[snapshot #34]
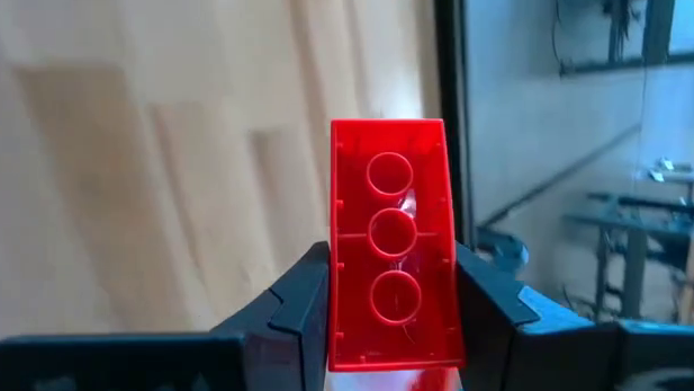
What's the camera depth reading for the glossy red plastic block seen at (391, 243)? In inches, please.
3.7
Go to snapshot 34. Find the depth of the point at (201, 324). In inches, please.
8.3
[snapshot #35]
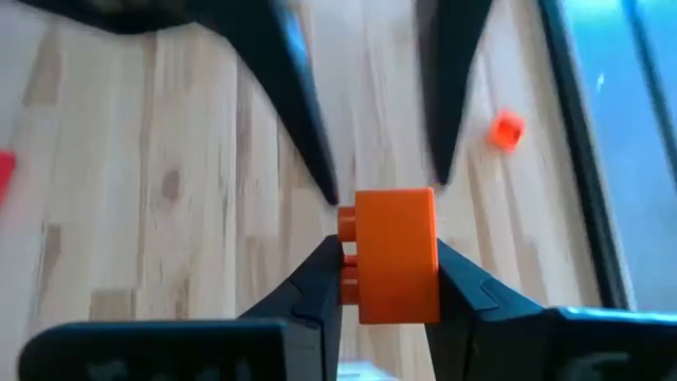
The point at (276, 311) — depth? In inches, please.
2.5
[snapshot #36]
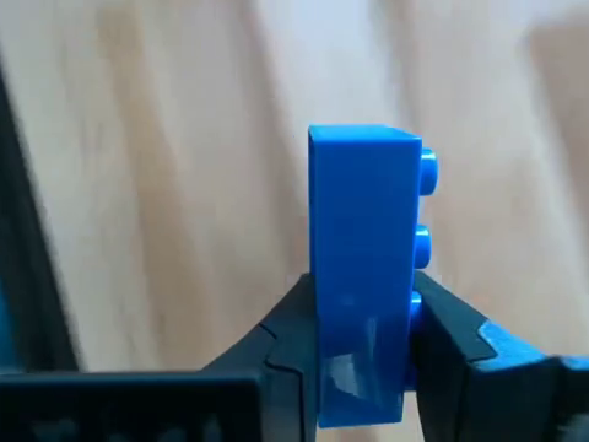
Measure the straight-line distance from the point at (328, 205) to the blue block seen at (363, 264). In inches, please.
0.5
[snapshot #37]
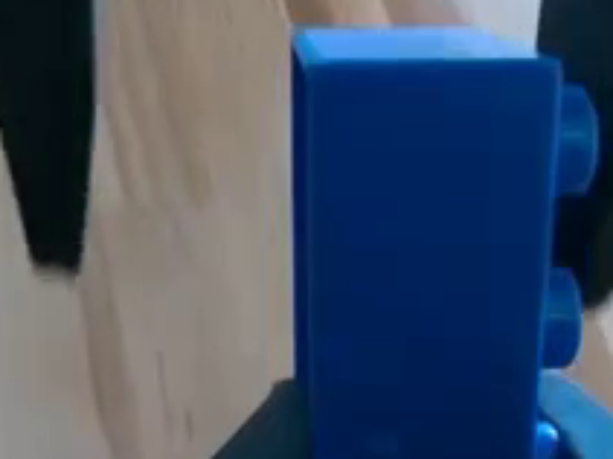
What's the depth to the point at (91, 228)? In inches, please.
11.6
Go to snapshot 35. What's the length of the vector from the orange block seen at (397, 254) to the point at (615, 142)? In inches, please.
20.4
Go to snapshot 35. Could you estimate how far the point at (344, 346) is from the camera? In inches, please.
13.6
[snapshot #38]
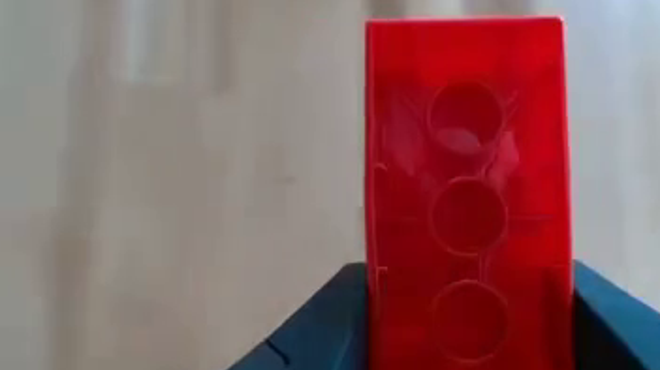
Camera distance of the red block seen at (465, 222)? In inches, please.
3.6
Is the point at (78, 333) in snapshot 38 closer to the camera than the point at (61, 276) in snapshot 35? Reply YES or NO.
YES
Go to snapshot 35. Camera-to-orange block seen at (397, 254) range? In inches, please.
3.2
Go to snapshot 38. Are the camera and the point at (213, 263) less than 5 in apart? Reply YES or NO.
NO
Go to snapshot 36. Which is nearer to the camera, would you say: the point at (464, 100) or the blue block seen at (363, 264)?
blue block seen at (363, 264)
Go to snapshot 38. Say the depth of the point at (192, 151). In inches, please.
8.3
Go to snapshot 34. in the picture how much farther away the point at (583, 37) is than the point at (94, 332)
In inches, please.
76.3
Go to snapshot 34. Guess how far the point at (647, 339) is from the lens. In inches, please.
1.5
